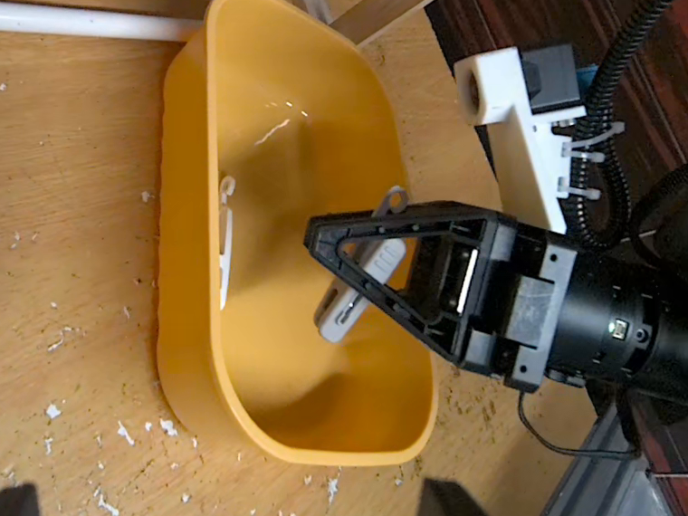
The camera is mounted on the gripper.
the point at column 267, row 317 depth value (cm) ... 36.8
the point at column 555, row 5 distance to camera (cm) ... 63.2
the point at column 421, row 401 vs the point at column 464, row 315 depth delta (cm) ... 8.0
the point at column 52, row 61 depth estimate (cm) ... 29.3
depth to the point at column 518, row 407 (cm) ... 56.5
the point at column 552, row 306 depth from viewpoint (cm) ... 27.6
real distance the point at column 518, row 407 to the point at column 267, row 317 (cm) ... 28.0
range the point at column 421, row 401 to the point at column 52, row 61 (cm) ... 26.5
